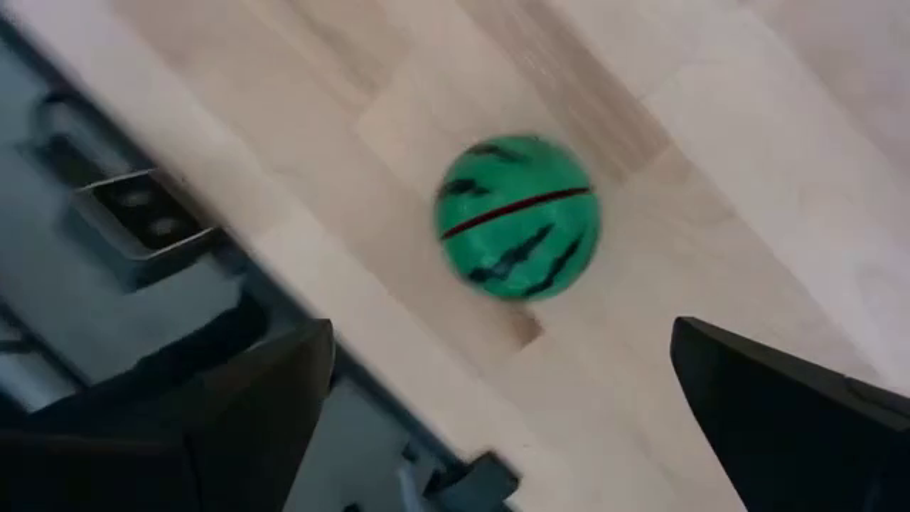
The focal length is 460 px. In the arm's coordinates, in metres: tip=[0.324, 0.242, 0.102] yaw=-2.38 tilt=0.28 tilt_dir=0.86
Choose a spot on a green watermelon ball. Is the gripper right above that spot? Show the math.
Green watermelon ball: pixel (518, 215)
Where the gripper would land: (526, 267)
Error right in the picture ≈ -0.004 m
Error up in the picture ≈ 0.018 m
Picture right, in the arm's axes = (cos(yaw), sin(yaw)) = (cos(-2.38), sin(-2.38)) = (-0.724, -0.690)
Picture up, in the arm's axes = (-sin(yaw), cos(yaw)) = (0.690, -0.724)
Move = error right * picture right + error up * picture up = -0.004 * (-0.724, -0.690) + 0.018 * (0.690, -0.724) = (0.015, -0.010) m
New position = tip + move = (0.324, 0.242) + (0.015, -0.010) = (0.339, 0.232) m
Distance to move = sqrt(0.015^2 + (-0.010)^2) = 0.018 m
Lined up (within 0.02 m)? 0.018 < 0.02, so yes
